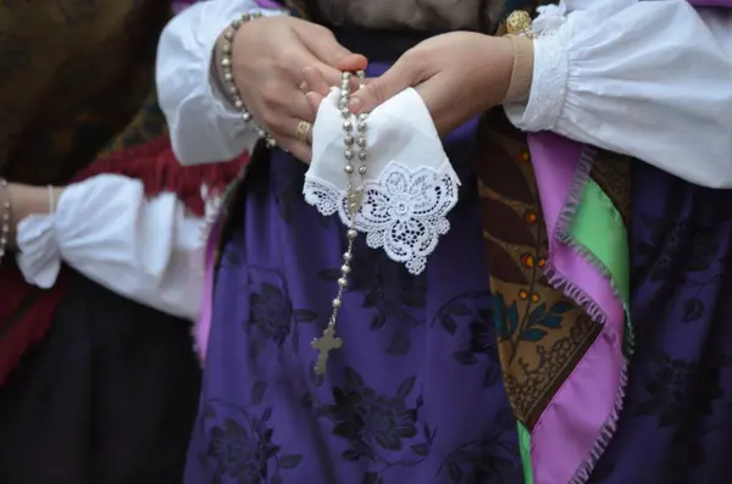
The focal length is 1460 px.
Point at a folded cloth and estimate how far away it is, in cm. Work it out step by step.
Position in the image: (388, 178)
Edges: (330, 93), (432, 251)
Size in the image = √((432 - 330)² + (251 - 93)²) = 188 px
True size ≈ 14.4 cm
Distance = focal length · true size / size in the image = 1460 · 14.4 / 188 = 111.8 cm
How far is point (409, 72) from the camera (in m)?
1.151
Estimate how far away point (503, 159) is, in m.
1.193
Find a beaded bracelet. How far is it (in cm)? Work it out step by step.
Position in the image: (231, 76)
Edges: (229, 24), (267, 146)
Size in the image = √((267 - 229)² + (146 - 24)²) = 128 px
True size ≈ 11.2 cm
Distance = focal length · true size / size in the image = 1460 · 11.2 / 128 = 127.7 cm
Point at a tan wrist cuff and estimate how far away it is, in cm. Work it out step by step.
Position in the image: (521, 70)
Edges: (517, 101), (523, 37)
Size in the image = √((523 - 517)² + (101 - 37)²) = 64 px
True size ≈ 5.1 cm
Distance = focal length · true size / size in the image = 1460 · 5.1 / 64 = 116.3 cm
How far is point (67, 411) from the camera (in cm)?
138.1
